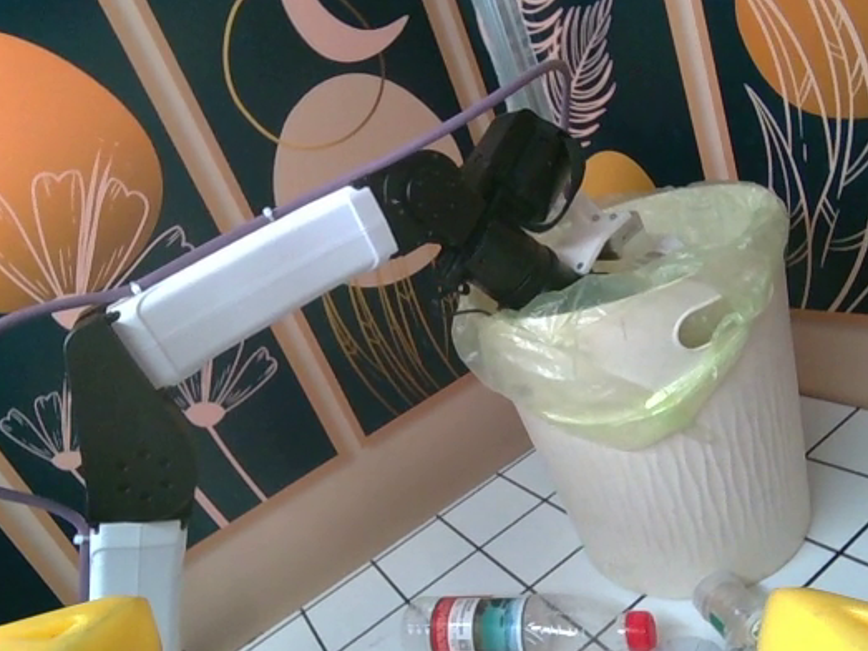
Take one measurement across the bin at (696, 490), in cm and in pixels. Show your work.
Physical size ≈ 22.6 cm
Edge pixels: (553, 479), (789, 330)
Size in pixels = √((789 - 553)² + (479 - 330)²) = 279 px
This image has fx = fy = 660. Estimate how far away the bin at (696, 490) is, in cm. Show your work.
Depth = focal length · physical size / size in pixels = 660 · 22.6 / 279 = 53.5 cm
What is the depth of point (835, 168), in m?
0.603
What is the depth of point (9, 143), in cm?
63.1
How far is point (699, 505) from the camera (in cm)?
52.0
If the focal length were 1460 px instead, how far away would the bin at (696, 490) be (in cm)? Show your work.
Depth = focal length · physical size / size in pixels = 1460 · 22.6 / 279 = 118.3 cm
